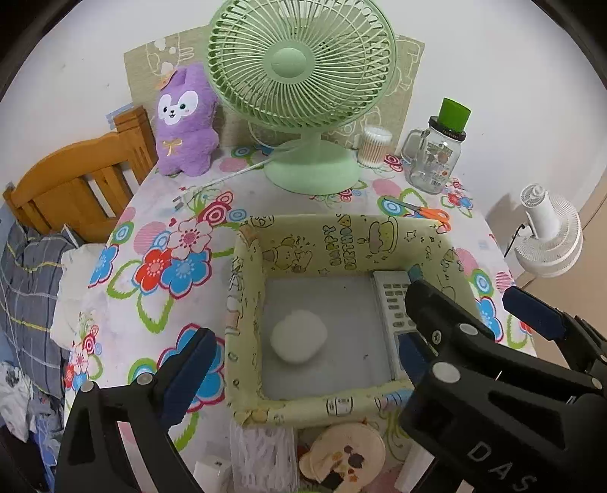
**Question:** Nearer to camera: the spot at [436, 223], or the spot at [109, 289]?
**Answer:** The spot at [436, 223]

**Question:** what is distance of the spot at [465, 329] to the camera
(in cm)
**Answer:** 6.0 cm

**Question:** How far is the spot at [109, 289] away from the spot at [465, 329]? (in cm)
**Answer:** 38.0 cm

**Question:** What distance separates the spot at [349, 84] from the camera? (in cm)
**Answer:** 18.2 cm

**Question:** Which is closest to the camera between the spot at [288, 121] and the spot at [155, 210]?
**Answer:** The spot at [288, 121]

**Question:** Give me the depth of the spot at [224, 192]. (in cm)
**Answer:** 35.6 cm

